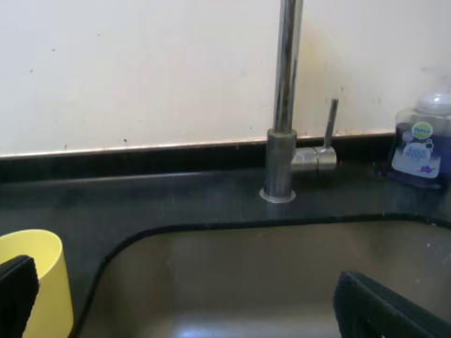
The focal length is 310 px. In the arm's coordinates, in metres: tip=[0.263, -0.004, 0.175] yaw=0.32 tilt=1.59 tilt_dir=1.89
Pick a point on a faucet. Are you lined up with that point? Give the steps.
Faucet: pixel (287, 160)
Spot straight below the gripper: below the picture
Gap right in the picture ≈ 0.115 m
Gap up in the picture ≈ 0.283 m
Picture right, in the arm's axes = (cos(yaw), sin(yaw)) = (cos(0.32), sin(0.32)) = (0.949, 0.315)
Picture up, in the arm's axes = (-sin(yaw), cos(yaw)) = (-0.315, 0.949)
Move = gap right × picture right + gap up × picture up = 0.115 × (0.949, 0.315) + 0.283 × (-0.315, 0.949) = (0.020, 0.305) m
Target = tip + move = (0.263, -0.004) + (0.020, 0.305) = (0.283, 0.301) m
Length of the move = √(0.020² + 0.305²) = 0.306 m
Lined up (within 0.02 m)? 0.306 ≥ 0.02, so no
